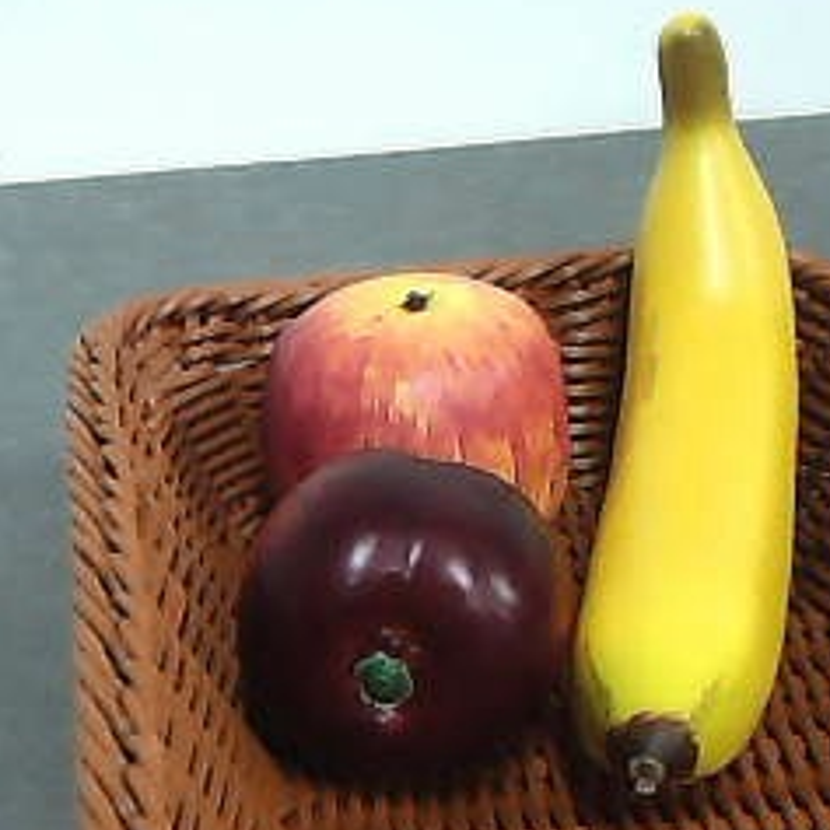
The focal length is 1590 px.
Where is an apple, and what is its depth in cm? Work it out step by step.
Pixel: (418, 362)
Edges: (269, 380), (566, 399)
Apparent size = √((566 - 269)² + (399 - 380)²) = 298 px
True size ≈ 6.5 cm
Depth = focal length × true size / apparent size = 1590 × 6.5 / 298 = 34.7 cm
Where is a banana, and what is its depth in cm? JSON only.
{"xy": [684, 614], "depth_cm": 29.3}
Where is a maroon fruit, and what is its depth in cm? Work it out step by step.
Pixel: (404, 621)
Edges: (242, 591), (565, 652)
Apparent size = √((565 - 242)² + (652 - 591)²) = 329 px
True size ≈ 6.2 cm
Depth = focal length × true size / apparent size = 1590 × 6.2 / 329 = 30.0 cm
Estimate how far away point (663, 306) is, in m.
0.366
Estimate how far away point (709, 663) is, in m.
0.286
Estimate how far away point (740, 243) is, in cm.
36.4
